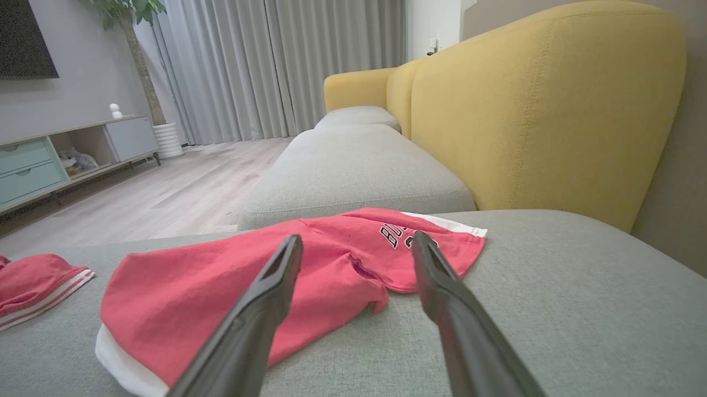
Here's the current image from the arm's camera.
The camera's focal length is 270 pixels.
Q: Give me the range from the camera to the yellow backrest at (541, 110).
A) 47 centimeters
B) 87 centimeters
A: A
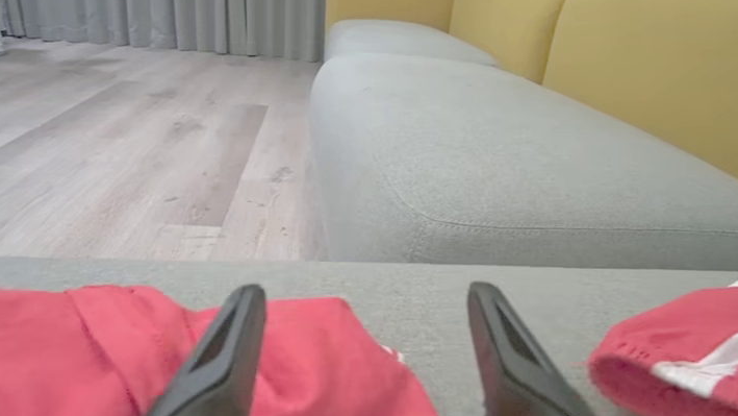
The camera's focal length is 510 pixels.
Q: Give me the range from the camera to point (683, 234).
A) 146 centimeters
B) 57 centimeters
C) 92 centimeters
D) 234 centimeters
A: B
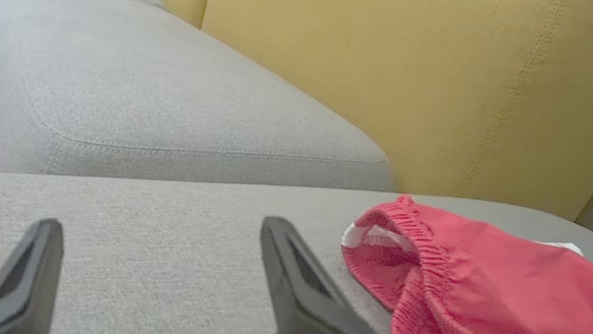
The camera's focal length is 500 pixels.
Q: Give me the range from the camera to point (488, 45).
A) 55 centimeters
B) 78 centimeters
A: B
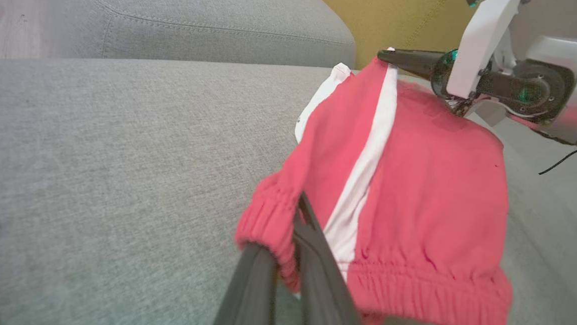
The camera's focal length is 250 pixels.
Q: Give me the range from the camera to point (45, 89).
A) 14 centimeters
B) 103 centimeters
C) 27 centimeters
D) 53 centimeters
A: A
